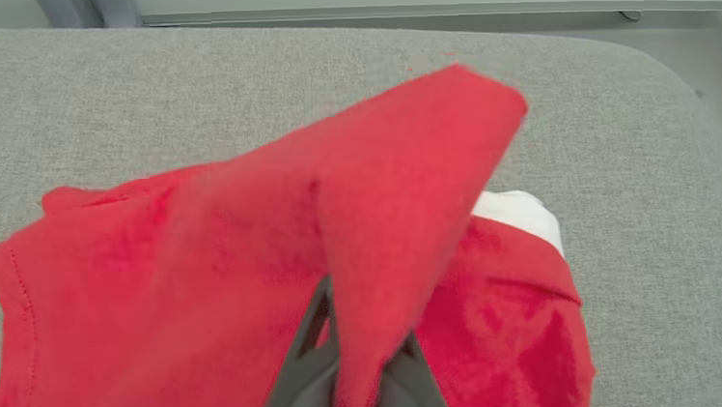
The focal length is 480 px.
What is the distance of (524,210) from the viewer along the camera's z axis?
0.689 ft

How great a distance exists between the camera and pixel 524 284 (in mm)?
197

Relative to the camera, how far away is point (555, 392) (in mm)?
194

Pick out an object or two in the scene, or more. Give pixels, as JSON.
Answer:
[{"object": "garment", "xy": [152, 365]}]

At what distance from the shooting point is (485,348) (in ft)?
0.646

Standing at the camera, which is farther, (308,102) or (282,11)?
(282,11)

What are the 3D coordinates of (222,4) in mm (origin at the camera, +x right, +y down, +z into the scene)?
(-175, -252, 612)

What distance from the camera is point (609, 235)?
25.7cm

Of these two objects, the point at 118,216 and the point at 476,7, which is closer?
the point at 118,216

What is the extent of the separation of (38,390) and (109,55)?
18.7 centimetres

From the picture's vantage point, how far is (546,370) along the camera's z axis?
7.74 inches

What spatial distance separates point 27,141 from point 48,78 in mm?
42

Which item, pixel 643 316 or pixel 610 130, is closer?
pixel 643 316

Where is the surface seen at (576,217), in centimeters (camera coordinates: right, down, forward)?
(11.5, 0.7, 25.8)

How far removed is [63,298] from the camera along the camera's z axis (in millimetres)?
193

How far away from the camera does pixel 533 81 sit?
0.302m

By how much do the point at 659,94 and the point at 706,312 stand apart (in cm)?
14.6

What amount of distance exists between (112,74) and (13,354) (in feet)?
0.516
